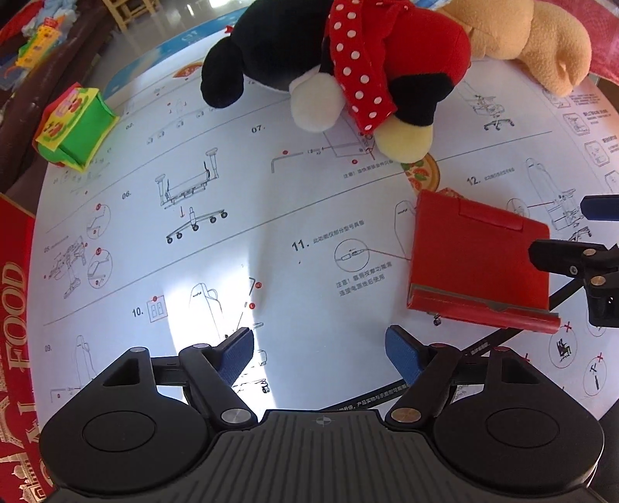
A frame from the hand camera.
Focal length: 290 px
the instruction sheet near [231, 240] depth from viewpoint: 7.5 inches
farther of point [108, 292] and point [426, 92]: Point [108, 292]
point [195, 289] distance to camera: 7.3 inches
